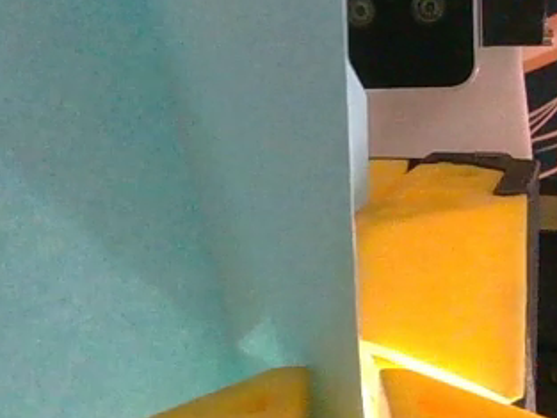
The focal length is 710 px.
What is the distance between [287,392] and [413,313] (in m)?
0.03

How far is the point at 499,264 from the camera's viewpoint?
11.0 centimetres

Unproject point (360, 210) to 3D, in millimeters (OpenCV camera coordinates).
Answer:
(13, 0, 115)

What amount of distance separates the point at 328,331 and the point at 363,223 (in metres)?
0.02

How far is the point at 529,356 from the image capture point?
0.389ft

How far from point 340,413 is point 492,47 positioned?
0.397 ft

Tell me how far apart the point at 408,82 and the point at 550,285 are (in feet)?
0.20

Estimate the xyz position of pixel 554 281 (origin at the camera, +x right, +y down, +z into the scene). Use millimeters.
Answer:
(67, 18, 168)

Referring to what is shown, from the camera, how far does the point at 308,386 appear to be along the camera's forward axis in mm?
90

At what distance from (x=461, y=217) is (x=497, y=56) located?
0.09m

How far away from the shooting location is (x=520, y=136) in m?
0.19

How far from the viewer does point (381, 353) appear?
10.2 cm

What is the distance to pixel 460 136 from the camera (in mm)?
191

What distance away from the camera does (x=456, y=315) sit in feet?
0.35

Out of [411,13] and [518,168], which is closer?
[518,168]

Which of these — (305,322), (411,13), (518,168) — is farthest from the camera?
(411,13)

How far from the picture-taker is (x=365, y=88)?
0.18 m

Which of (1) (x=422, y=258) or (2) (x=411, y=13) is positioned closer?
(1) (x=422, y=258)

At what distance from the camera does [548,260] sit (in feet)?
0.57

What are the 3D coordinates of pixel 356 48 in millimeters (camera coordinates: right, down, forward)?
(21, -42, 182)

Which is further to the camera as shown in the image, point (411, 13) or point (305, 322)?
point (411, 13)

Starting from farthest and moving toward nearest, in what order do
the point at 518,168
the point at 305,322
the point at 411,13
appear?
1. the point at 411,13
2. the point at 518,168
3. the point at 305,322
